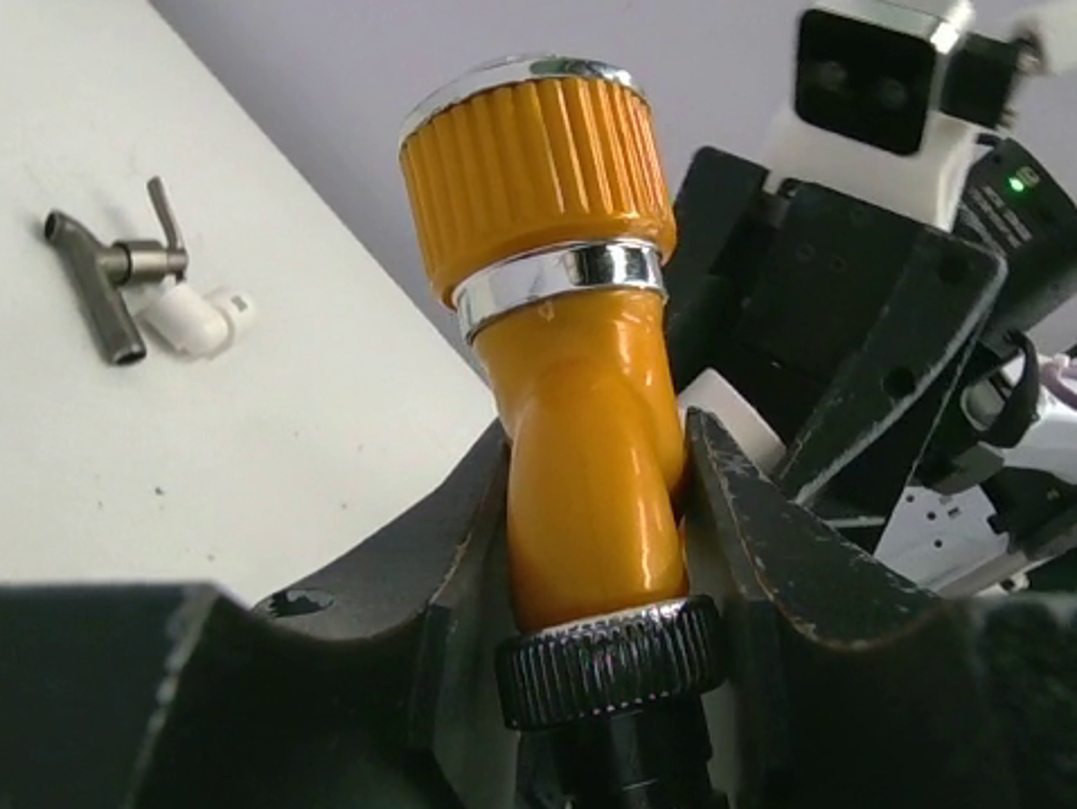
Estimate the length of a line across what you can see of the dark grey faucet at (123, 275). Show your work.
Actual span: about 7.0 cm
Endpoints: (80, 292), (185, 253)
Span in the image = sqrt((185 - 80)^2 + (292 - 253)^2) = 112 px
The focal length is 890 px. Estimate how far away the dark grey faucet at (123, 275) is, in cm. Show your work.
Distance from the camera = focal length * actual span / span in the image = 890 * 7.0 / 112 = 55.6 cm
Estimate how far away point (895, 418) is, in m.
0.221
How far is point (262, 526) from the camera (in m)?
0.535
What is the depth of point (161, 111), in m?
0.711
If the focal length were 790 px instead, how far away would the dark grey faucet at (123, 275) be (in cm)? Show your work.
Distance from the camera = focal length * actual span / span in the image = 790 * 7.0 / 112 = 49.4 cm
